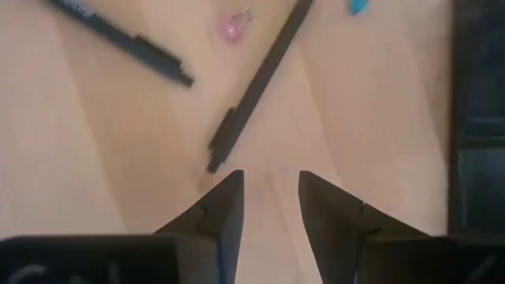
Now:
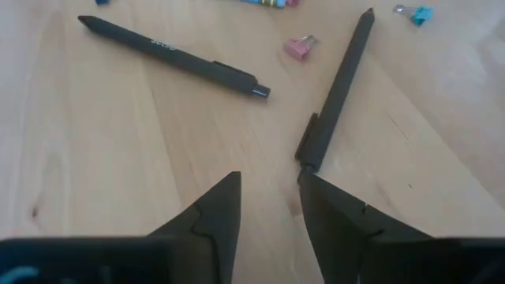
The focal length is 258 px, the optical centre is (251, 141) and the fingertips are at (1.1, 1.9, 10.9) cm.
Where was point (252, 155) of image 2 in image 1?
[171, 137]
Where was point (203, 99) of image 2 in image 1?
[127, 76]
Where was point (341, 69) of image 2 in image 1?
[264, 64]
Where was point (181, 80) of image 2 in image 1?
[102, 50]
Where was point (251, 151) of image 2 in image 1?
[171, 134]
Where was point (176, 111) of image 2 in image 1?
[99, 88]
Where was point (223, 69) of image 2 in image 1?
[146, 50]
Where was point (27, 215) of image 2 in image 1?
out of view
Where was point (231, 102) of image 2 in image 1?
[154, 80]
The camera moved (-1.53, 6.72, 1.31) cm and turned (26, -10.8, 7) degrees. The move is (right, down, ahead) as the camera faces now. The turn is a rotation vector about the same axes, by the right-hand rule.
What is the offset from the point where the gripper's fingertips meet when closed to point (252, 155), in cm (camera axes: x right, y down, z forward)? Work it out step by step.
Same point in image 1: (171, 137)
Lens distortion: small
Without the rotation = (171, 137) rotated by (-26, 10.8, -7) degrees = (225, 267)
Parallax in y = 267 - 155 = 112 px
Pixels from centre = 267 - 141 = 126 px
Depth = (focal length · move down - pixels from centre · move ahead) / parallax = (258 · 6.72 - 126 · 1.31) / 112 = (1733.76 - 165.06) / 112 = 1568.7 / 112 = 14.0 cm
Right of the camera = (x - centre x) · depth / focal length = (252 - 251) · 14.0 / 258 = 0.1 cm
Down from the camera = (y - centre y) · depth / focal length = (155 - 141) · 14.0 / 258 = 0.8 cm
From the fingertips = (right, down, depth) - fingertips = (0.1, 0.8, 14.0) - (1.1, 1.9, 10.9) = (-1.0, -1.1, 3.1) cm
Between the fingers? no
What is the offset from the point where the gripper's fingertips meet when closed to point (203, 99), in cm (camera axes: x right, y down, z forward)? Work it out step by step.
Same point in image 1: (127, 76)
Lens distortion: small
Without the rotation = (127, 76) rotated by (-26, 10.8, -7) degrees = (183, 207)
Parallax in y = 207 - 99 = 108 px
Pixels from centre = 207 - 141 = 66 px
Depth = (focal length · move down - pixels from centre · move ahead) / parallax = (258 · 6.72 - 66 · 1.31) / 108 = (1733.76 - 86.46) / 108 = 1647.3 / 108 = 15.3 cm
Right of the camera = (x - centre x) · depth / focal length = (203 - 251) · 15.3 / 258 = -2.8 cm
Down from the camera = (y - centre y) · depth / focal length = (99 - 141) · 15.3 / 258 = -2.5 cm
From the fingertips = (right, down, depth) - fingertips = (-2.8, -2.5, 15.3) - (1.1, 1.9, 10.9) = (-3.9, -4.4, 4.4) cm
Between the fingers? no
